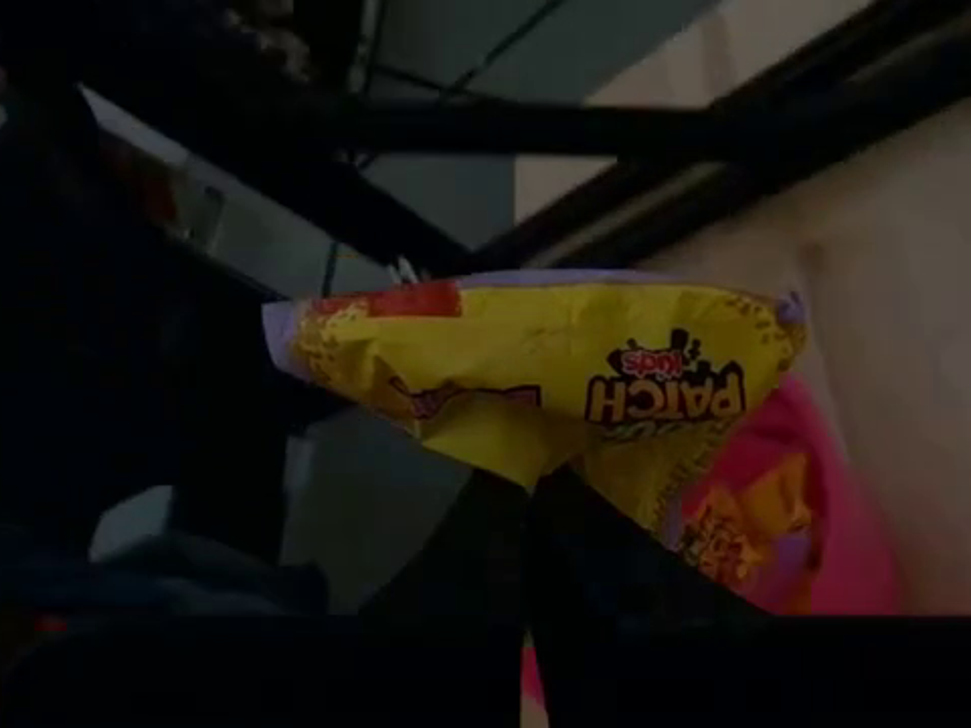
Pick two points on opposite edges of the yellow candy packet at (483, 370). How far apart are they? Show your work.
Real size ≈ 7.3 cm
Edge pixels: (266, 329), (739, 419)
Apparent size = √((739 - 266)² + (419 - 329)²) = 481 px
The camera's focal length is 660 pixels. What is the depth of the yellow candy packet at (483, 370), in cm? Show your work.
Distance from the camera = focal length × real size / apparent size = 660 × 7.3 / 481 = 10.0 cm
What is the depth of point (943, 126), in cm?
32.3
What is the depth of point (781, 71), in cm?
38.1
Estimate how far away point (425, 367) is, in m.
0.10
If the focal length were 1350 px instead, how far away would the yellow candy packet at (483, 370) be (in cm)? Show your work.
Distance from the camera = focal length × real size / apparent size = 1350 × 7.3 / 481 = 20.5 cm
